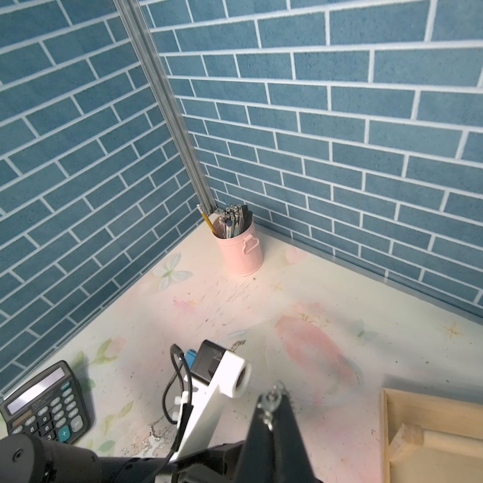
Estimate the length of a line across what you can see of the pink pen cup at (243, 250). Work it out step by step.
True size ≈ 8.5 cm
Edge pixels: (223, 258), (259, 244)
Apparent size = sqrt((259 - 223)^2 + (258 - 244)^2) = 39 px
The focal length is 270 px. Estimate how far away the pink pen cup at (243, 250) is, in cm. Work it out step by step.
Distance from the camera = focal length * true size / apparent size = 270 * 8.5 / 39 = 58.8 cm
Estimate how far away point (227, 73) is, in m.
0.513
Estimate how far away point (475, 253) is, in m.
0.423
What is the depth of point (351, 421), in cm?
41.7
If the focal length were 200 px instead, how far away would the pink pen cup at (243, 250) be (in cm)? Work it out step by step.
Distance from the camera = focal length * true size / apparent size = 200 * 8.5 / 39 = 43.6 cm
